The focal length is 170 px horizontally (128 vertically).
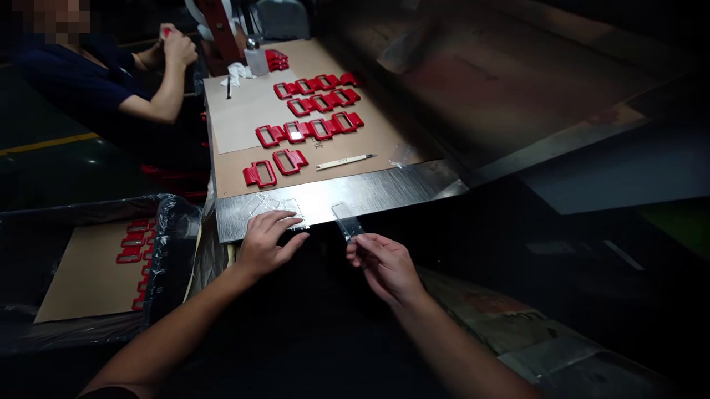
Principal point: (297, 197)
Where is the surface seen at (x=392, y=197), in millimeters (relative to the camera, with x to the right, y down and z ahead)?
(203, -1, 373)

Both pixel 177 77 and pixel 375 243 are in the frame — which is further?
pixel 177 77

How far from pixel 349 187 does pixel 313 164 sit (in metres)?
0.115

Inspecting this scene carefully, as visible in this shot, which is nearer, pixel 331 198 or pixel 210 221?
pixel 331 198

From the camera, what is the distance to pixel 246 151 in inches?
18.08

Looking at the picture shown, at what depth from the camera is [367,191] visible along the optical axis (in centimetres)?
38.3

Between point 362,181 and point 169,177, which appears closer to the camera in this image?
point 362,181

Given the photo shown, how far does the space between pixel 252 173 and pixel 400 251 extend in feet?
1.143

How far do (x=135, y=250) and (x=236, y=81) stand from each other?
3.096 feet

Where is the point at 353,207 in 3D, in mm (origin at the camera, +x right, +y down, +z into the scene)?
(117, 28, 366)

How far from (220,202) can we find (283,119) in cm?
35.5

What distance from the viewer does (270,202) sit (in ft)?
1.266

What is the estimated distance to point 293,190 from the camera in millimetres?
398

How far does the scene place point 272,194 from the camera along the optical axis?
0.397 m

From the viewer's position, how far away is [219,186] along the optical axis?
416mm

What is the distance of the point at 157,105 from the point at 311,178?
521 millimetres

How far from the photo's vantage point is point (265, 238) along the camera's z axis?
0.258 metres

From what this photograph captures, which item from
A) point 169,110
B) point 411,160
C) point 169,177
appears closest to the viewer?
point 411,160

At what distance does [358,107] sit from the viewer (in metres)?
0.507

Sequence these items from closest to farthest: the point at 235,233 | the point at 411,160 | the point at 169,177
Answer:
the point at 235,233
the point at 411,160
the point at 169,177

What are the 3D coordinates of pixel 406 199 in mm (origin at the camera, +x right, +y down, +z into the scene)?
(230, 5, 368)

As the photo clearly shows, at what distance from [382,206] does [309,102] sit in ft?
1.474

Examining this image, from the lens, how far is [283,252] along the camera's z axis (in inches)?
10.71
